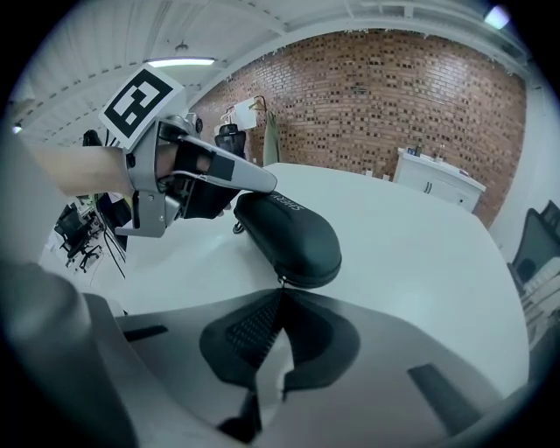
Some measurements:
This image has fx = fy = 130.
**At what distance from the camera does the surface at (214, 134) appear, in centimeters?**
roughly 300.9 cm

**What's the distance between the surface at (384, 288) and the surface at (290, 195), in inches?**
roughly 9.6 in

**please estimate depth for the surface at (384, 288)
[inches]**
roughly 4.3 in

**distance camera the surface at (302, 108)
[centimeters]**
roughly 158.7 cm

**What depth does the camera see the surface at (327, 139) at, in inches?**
roughly 65.0 in

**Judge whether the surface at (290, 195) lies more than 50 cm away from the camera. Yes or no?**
no

